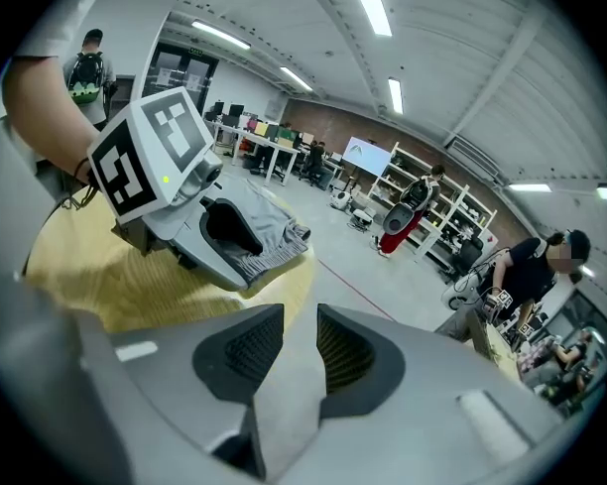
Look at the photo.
Say the depth of the spot at (347, 259). (in m) Tell me briefly. Approximately 1.76 m.
Estimate how far from the lens the spot at (337, 256) is. (in m) Tell me briefly. Depth: 1.72 m.
Give me the depth of the spot at (367, 188). (in m) Answer in a sentence. Its depth is about 4.14 m.
How far does the spot at (367, 188) sit from the spot at (347, 259) (m)? Tell me briefly. Roughly 3.30 m.
How far does the spot at (231, 181) lie from the point of view of this shot (m)? Answer in a sentence. The depth is 0.40 m.
how far away is the spot at (394, 112) from the spot at (359, 223)
(in m) Answer in a sentence. It's about 3.39 m.
